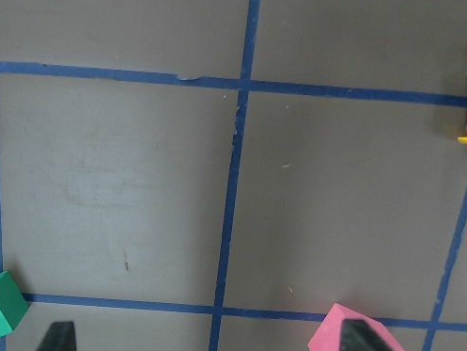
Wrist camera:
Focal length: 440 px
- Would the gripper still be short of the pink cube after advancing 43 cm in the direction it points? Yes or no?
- no
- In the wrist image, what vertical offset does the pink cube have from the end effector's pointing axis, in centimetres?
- 15.0 cm down
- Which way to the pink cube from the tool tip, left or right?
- right
